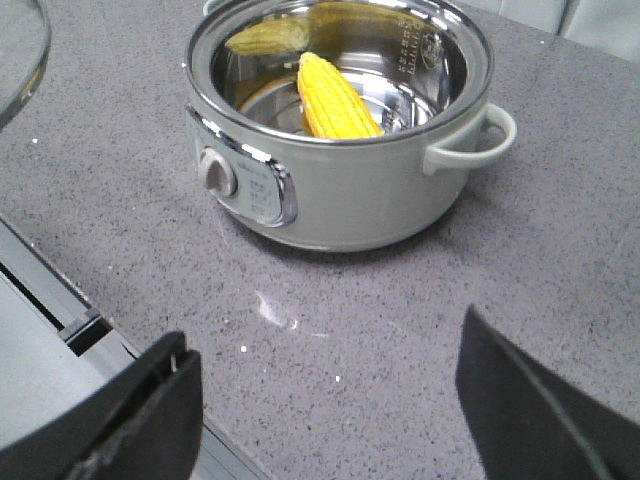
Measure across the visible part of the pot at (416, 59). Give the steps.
Actual size ≈ 23.9 cm
Opposite edges: (187, 125), (515, 125)
Apparent size = 515 − 187 = 328 px
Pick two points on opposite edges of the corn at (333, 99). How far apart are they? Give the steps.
Actual size ≈ 4.7 cm
Opposite edges: (306, 117), (352, 87)
Apparent size = √((352 − 306)² + (117 − 87)²) = 55 px
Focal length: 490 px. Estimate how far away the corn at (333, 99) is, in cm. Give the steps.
Depth = focal length × actual size / apparent size = 490 × 4.7 / 55 = 41.9 cm
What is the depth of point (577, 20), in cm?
63.1
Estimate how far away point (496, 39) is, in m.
0.649
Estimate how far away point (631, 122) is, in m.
0.539
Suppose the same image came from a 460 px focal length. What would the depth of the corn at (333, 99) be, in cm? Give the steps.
Depth = focal length × actual size / apparent size = 460 × 4.7 / 55 = 39.3 cm
